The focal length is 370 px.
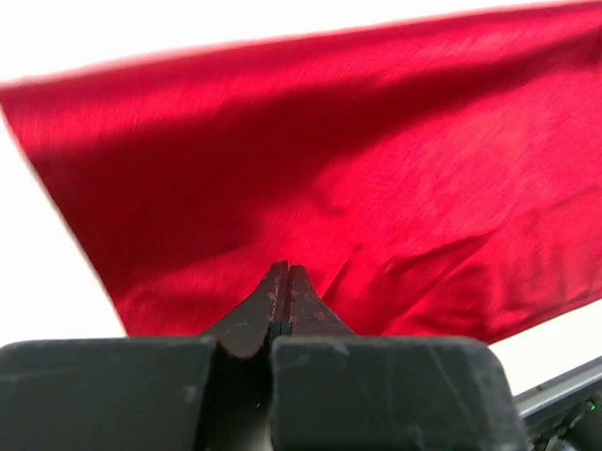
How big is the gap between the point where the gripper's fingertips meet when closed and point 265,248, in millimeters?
24

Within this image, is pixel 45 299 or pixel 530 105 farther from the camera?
pixel 530 105

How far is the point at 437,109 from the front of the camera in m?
0.172

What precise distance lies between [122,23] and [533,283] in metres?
0.299

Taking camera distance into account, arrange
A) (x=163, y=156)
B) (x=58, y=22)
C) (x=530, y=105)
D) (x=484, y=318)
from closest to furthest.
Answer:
(x=58, y=22), (x=163, y=156), (x=530, y=105), (x=484, y=318)

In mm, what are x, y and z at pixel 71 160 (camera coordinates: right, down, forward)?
(-78, -24, 122)

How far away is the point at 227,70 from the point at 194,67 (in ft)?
0.037

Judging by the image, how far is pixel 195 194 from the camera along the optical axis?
14.4 cm

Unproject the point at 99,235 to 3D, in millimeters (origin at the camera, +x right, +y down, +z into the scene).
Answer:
(-76, 2, 136)

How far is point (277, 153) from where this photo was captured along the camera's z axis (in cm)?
15.0

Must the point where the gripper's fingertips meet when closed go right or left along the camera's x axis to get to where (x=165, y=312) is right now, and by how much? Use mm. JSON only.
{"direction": "left", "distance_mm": 56}

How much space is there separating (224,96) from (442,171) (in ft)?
0.387

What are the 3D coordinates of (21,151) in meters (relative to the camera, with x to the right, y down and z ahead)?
(-0.091, -0.025, 0.117)

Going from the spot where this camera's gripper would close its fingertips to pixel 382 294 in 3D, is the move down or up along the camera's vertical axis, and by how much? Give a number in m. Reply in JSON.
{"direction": "down", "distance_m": 0.021}

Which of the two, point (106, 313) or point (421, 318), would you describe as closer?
point (106, 313)

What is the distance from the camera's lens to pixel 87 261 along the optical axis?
0.140 m

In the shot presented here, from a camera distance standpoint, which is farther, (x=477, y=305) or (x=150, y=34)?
(x=477, y=305)

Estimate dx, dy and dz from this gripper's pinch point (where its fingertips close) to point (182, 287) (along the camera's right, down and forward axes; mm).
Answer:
(-47, 8, 11)

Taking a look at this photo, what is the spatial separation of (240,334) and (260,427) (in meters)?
0.019

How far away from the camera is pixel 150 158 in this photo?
0.131 metres

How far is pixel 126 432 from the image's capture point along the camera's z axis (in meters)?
0.029

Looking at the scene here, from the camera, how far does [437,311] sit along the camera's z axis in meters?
0.244

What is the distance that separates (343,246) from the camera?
0.186 m

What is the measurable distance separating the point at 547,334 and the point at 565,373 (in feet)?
0.319

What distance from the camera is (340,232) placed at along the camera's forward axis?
181 mm

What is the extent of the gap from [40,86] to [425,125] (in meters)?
0.152

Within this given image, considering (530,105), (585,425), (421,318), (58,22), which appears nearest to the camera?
(58,22)
